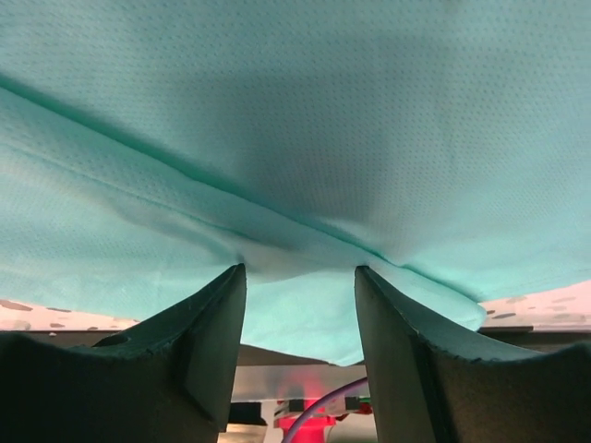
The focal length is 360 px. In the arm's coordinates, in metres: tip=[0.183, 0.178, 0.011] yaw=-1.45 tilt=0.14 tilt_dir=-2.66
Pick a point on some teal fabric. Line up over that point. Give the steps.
Teal fabric: at (302, 140)
Spot straight below the gripper: (299, 269)
Offset right in the image ≈ 0.001 m
Offset up in the image ≈ 0.069 m
Image right, in the arm's axes = (cos(yaw), sin(yaw)) = (cos(-1.45), sin(-1.45)) = (0.121, -0.993)
Image up, in the arm's axes = (-sin(yaw), cos(yaw)) = (0.993, 0.121)
Move = offset right · image right + offset up · image up = 0.001 · (0.121, -0.993) + 0.069 · (0.993, 0.121) = (0.069, 0.007) m
New position = tip + move = (0.183, 0.178) + (0.069, 0.007) = (0.252, 0.185) m
Length of the move = √(0.069² + 0.007²) = 0.069 m
Lined up before the move (within 0.02 m)? 0.069 ≥ 0.02, so no
